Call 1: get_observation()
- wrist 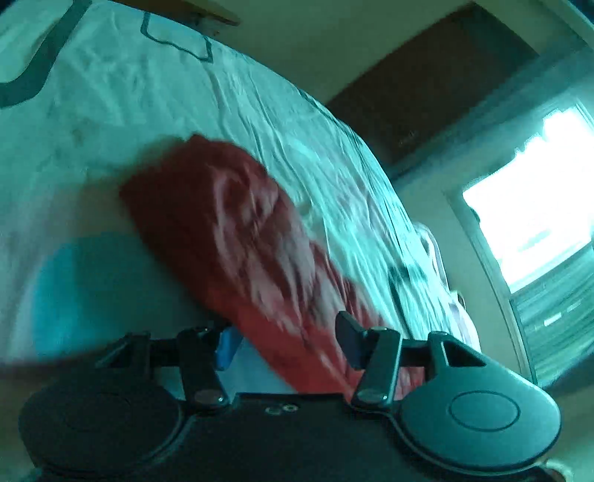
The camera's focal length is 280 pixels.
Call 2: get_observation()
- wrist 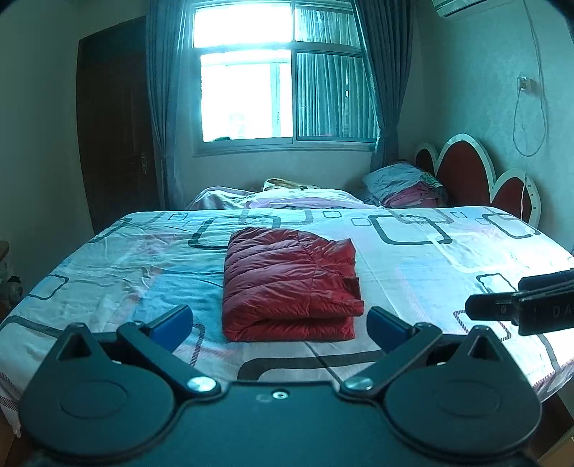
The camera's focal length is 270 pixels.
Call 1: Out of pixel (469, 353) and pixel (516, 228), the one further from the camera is pixel (516, 228).
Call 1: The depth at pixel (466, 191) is 5 ft.
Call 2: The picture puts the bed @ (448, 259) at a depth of 2 ft.
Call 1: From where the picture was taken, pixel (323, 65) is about 6 ft away.
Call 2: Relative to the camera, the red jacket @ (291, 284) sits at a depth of 1 ft.
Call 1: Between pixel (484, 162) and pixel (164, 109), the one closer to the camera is pixel (164, 109).
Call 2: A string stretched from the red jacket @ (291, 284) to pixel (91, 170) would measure 8 ft.
